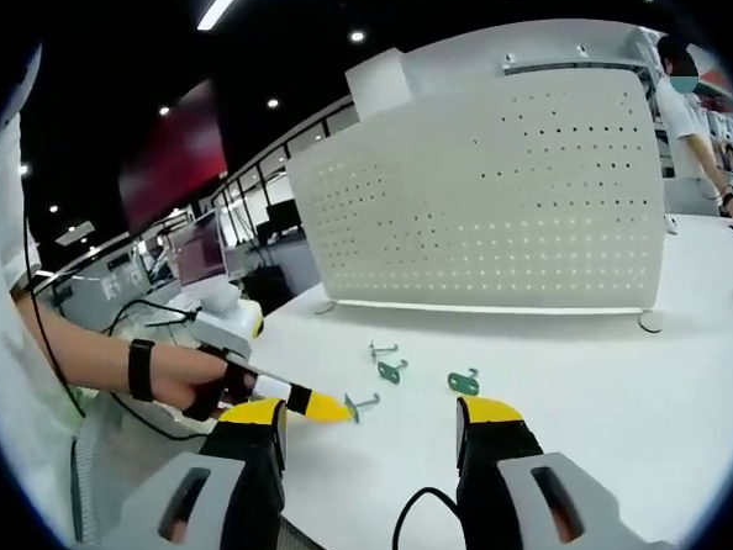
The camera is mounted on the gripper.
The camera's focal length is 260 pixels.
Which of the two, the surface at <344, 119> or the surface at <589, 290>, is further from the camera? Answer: the surface at <344, 119>
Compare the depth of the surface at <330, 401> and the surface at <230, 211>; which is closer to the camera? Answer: the surface at <330, 401>
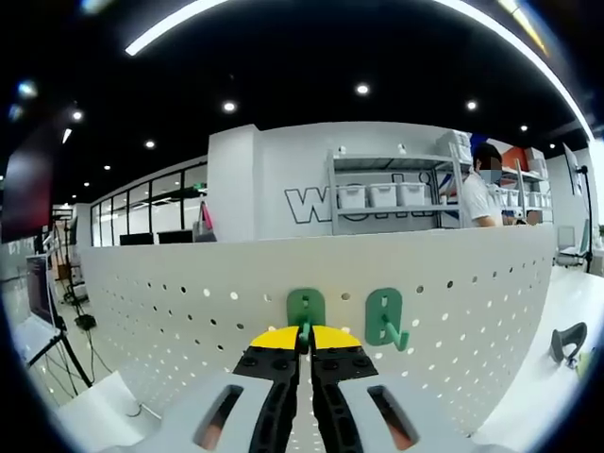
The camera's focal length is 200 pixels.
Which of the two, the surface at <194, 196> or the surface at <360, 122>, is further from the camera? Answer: the surface at <194, 196>
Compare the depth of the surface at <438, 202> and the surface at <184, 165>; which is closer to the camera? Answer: the surface at <438, 202>
